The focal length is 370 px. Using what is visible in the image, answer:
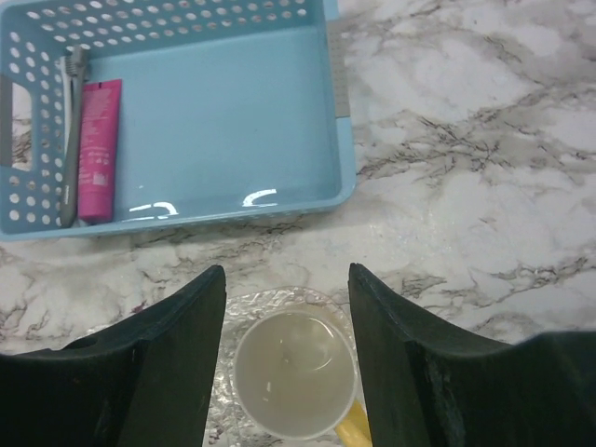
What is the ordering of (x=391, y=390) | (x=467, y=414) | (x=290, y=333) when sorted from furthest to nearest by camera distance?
1. (x=290, y=333)
2. (x=391, y=390)
3. (x=467, y=414)

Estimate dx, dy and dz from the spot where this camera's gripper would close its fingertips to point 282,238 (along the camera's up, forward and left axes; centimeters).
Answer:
(0.7, 19.9, 1.2)

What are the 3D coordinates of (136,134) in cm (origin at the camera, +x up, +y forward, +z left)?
(9.4, 37.3, 16.9)

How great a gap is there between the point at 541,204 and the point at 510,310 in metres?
0.100

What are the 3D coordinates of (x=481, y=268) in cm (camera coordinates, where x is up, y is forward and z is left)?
(-3.8, 32.7, -16.3)

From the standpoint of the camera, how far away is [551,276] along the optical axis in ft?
1.052

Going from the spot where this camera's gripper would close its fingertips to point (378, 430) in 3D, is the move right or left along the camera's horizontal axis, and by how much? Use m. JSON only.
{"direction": "right", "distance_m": 0.026}

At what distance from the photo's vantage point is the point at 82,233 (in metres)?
0.280

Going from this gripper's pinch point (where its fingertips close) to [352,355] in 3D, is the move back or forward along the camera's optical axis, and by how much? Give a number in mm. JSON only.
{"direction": "forward", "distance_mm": 81}

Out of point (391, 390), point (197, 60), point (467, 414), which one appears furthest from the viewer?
point (197, 60)

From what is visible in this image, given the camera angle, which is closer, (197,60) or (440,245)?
(440,245)

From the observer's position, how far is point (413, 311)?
9.4 centimetres

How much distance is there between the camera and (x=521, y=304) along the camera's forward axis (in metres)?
0.321

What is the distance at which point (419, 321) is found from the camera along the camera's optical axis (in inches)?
3.38

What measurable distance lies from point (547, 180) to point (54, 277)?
487 millimetres

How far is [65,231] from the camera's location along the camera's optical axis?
0.282 metres

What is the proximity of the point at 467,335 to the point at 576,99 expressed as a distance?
370 mm

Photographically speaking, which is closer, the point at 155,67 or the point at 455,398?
the point at 455,398

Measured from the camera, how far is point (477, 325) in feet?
1.058

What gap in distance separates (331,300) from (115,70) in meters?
0.327

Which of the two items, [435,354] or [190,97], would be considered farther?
[190,97]

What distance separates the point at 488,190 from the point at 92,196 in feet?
1.211

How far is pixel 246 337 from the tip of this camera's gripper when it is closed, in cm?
10.6

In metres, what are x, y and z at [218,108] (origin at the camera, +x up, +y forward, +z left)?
(0.119, 0.367, 0.083)

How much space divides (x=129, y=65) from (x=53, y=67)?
0.071m

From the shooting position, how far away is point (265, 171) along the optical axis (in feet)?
1.166

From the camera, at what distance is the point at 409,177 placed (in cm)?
34.3
